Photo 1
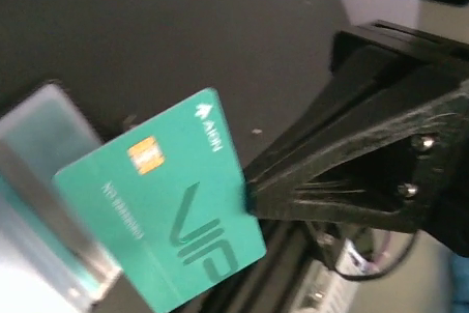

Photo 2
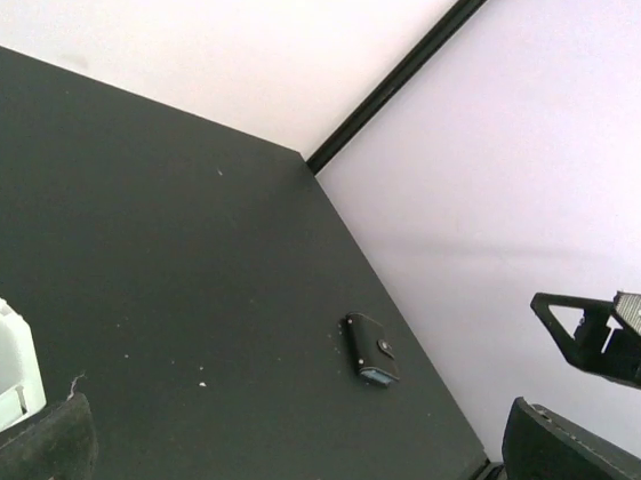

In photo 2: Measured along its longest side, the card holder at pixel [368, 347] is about 11.3 cm.
